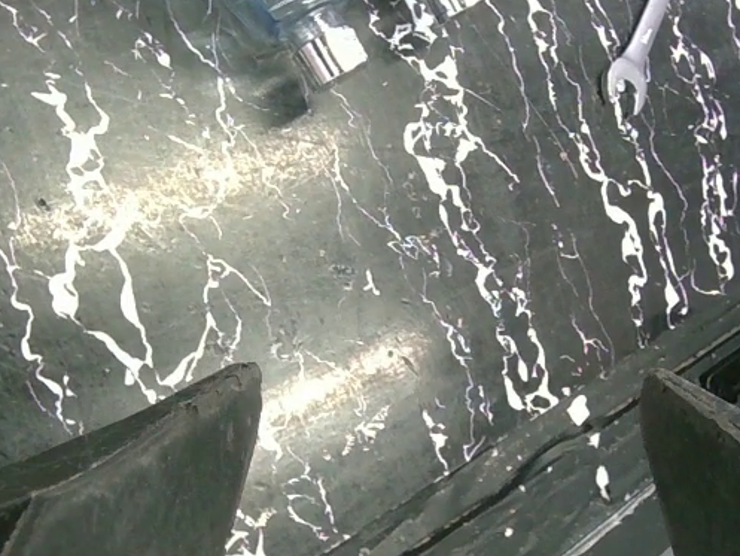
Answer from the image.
Query: If you tore the picture into two strips with a vertical tear separating the silver cap at (331, 54) from the wrench at (629, 69), which strip would the wrench at (629, 69) be on, the right or left strip?
Result: Right.
Query: Advising a photographer using on-camera flash on two matching objects: which risks being underexposed, the wrench at (629, 69) or the silver cap at (331, 54)?
Result: The wrench.
Query: If the silver cap at (331, 54) were slid right in the camera's view with the gripper held still, would the two get closer?
Result: Yes.
Query: Sweeping right in the camera image, does the gripper travel away from or toward the wrench at (629, 69)?
Result: Toward.
